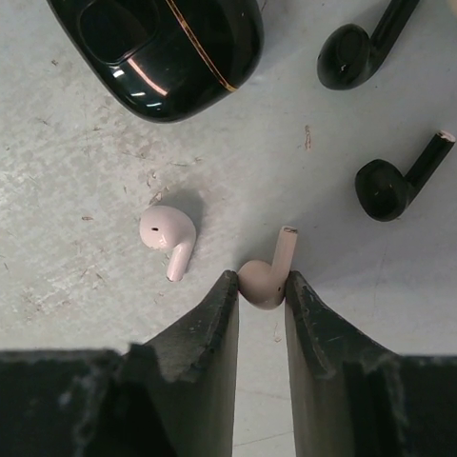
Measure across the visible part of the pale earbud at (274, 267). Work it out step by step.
Actual span ≈ 1.5 cm
Edge pixels: (248, 261), (289, 271)
Apparent span = √((289 − 248)² + (271 − 261)²) = 42 px
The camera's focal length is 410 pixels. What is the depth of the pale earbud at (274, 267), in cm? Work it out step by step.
Distance from the camera = focal length × actual span ÷ apparent span = 410 × 1.5 ÷ 42 = 14.6 cm
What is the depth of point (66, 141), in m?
0.13
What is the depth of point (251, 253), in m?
0.15
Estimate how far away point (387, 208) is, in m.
0.12
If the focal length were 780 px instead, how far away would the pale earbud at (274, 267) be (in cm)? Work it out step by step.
Distance from the camera = focal length × actual span ÷ apparent span = 780 × 1.5 ÷ 42 = 27.9 cm
